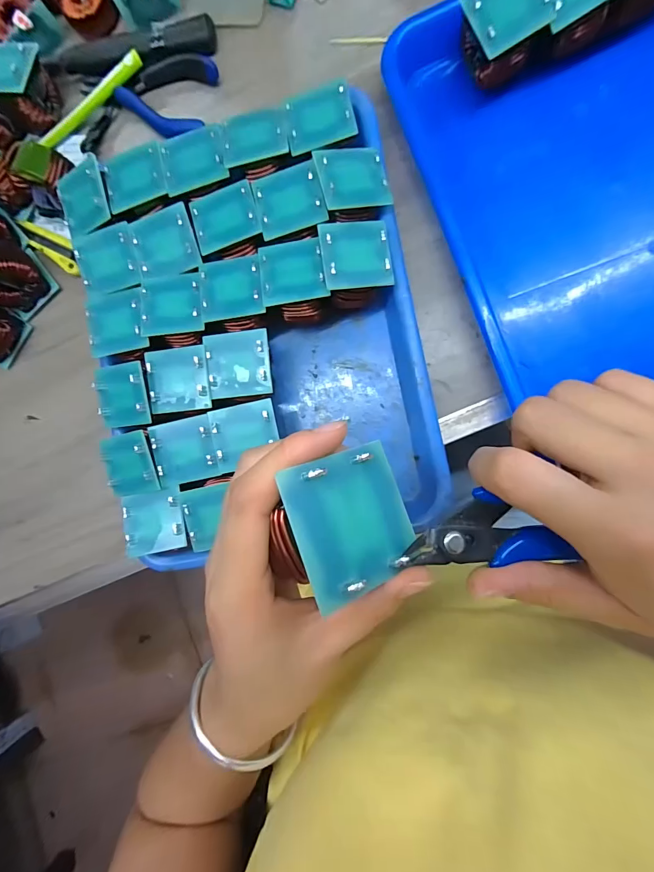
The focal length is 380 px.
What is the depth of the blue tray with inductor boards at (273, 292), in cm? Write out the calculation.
Endpoints: (327, 86), (417, 526)
Real size ≈ 33.9 cm
Apparent size = √((417 − 327)² + (526 − 86)²) = 449 px
Depth = focal length × real size ÷ apparent size = 380 × 33.9 ÷ 449 = 28.7 cm
